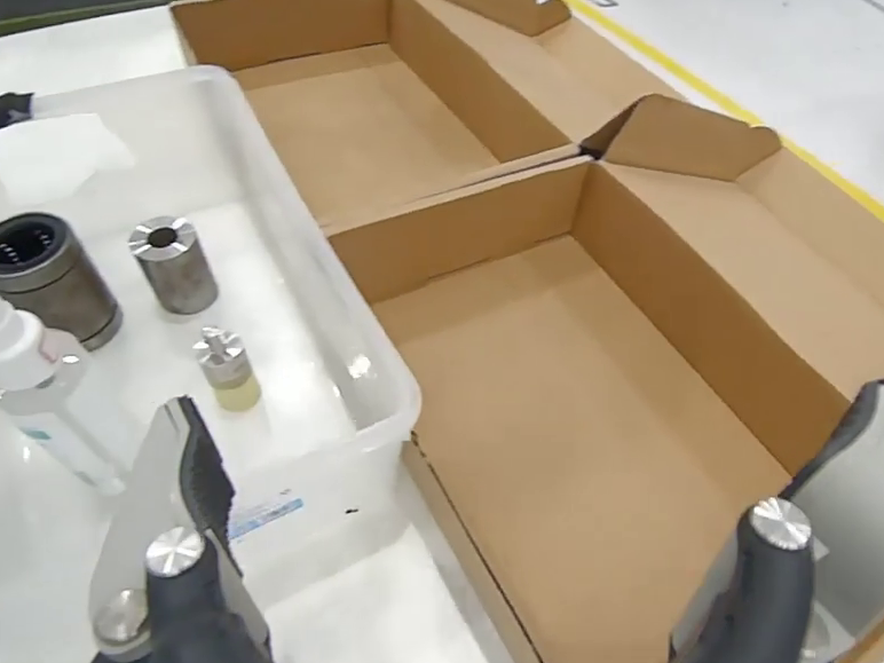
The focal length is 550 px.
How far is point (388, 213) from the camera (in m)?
0.34
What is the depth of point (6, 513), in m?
0.28
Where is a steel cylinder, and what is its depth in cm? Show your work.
Location: (171, 263)
Opposite edges: (152, 220), (198, 313)
Span in pixels = sqrt((198 - 152)^2 + (313 - 220)^2) = 104 px
Physical span ≈ 6.2 cm
Depth = focal length * physical span / span in pixels = 550 * 6.2 / 104 = 32.8 cm
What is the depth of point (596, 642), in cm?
27.4
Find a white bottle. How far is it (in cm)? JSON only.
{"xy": [29, 378], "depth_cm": 21.2}
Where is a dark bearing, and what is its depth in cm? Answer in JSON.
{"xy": [47, 271], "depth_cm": 28.7}
